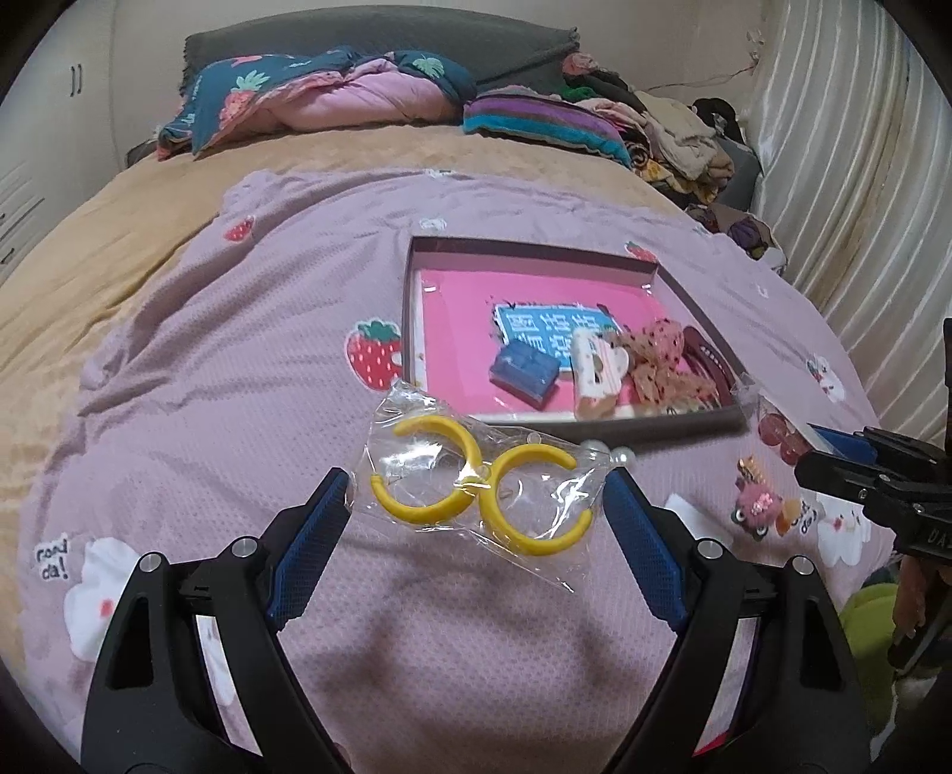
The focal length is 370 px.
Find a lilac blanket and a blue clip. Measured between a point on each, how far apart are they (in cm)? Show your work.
Lilac blanket: pixel (249, 333), depth ≈ 26.0 cm
Blue clip: pixel (524, 372), depth ≈ 25.1 cm
Offset in the image plane ≈ 22.2 cm
Depth offset = 26.0 − 25.1 = 0.9 cm
Straight-line distance = √(offset in the image plane² + depth offset²) = √(22.2² + 0.9²) = 22.2 cm
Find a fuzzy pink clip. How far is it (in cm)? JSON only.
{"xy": [755, 512], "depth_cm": 20.1}
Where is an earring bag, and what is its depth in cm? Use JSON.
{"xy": [476, 476], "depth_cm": 10.5}
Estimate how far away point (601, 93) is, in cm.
130.4
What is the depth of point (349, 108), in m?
0.863
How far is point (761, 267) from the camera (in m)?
0.605
